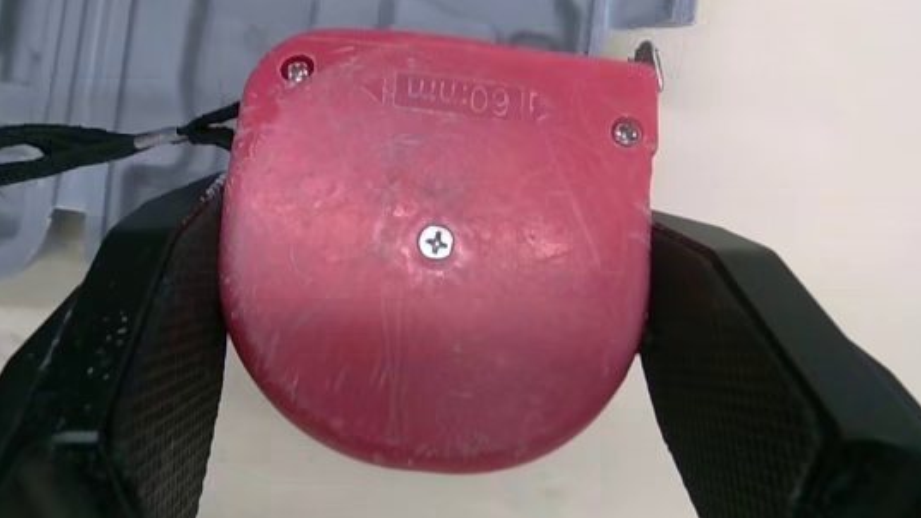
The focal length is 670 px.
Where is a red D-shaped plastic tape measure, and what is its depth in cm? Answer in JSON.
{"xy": [436, 239], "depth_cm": 8.5}
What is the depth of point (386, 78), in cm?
9.0
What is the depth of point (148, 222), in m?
0.083
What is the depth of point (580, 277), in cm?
8.4
